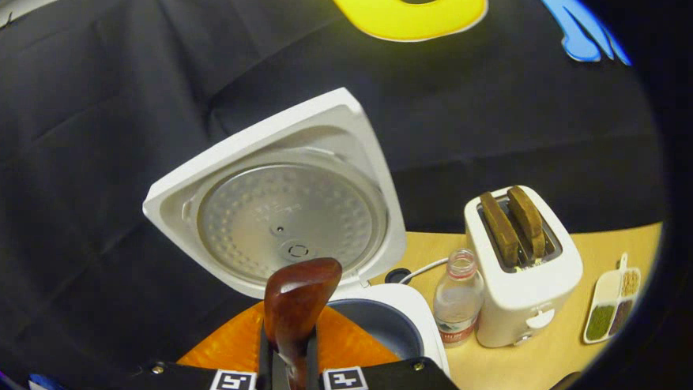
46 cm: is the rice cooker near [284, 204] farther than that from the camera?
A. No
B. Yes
A. No
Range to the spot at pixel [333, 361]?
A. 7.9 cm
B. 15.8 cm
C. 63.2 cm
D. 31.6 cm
A. 7.9 cm
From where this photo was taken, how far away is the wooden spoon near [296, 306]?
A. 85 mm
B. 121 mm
A. 85 mm
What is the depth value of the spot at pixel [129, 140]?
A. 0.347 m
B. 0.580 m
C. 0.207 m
B. 0.580 m
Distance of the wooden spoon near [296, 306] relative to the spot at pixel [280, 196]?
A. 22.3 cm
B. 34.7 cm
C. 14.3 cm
C. 14.3 cm
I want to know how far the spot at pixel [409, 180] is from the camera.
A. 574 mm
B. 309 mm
A. 574 mm
